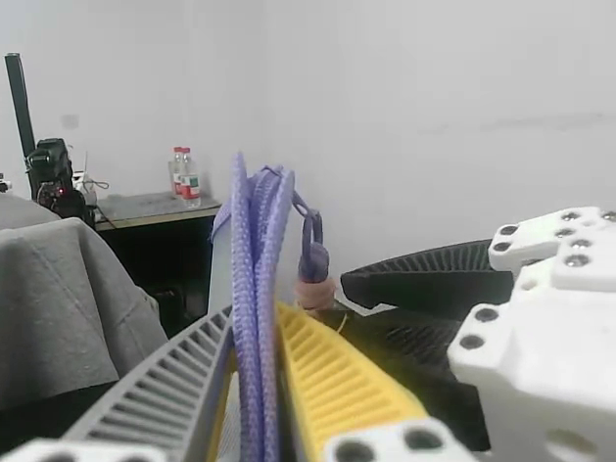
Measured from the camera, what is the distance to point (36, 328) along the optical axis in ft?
1.534

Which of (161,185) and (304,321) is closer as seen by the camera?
(304,321)

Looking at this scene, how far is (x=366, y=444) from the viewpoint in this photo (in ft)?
0.238

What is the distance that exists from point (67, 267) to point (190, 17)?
5.090ft

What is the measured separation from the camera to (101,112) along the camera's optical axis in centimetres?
170.6

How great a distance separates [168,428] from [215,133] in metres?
1.762

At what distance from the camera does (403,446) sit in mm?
71

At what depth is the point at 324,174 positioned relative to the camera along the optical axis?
1.271 m

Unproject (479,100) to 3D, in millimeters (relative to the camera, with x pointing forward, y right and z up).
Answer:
(814, 309, 236)

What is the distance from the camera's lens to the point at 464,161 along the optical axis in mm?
865

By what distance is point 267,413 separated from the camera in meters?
0.109

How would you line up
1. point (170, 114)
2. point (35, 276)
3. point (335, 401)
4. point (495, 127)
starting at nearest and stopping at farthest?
point (335, 401), point (35, 276), point (495, 127), point (170, 114)

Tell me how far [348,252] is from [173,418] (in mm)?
1195

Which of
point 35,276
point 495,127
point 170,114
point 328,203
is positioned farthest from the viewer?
point 170,114

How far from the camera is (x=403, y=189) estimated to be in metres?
1.017

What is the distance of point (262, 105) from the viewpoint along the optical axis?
57.53 inches

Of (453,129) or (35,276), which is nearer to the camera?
(35,276)

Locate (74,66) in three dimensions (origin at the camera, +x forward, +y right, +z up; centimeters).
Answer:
(165.1, -87.5, 62.0)

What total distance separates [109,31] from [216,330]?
1878mm

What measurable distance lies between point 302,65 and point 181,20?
2.482ft

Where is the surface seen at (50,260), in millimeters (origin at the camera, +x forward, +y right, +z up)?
(485, -283, -33)

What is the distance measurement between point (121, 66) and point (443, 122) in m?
1.342

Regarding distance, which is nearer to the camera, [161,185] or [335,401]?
[335,401]
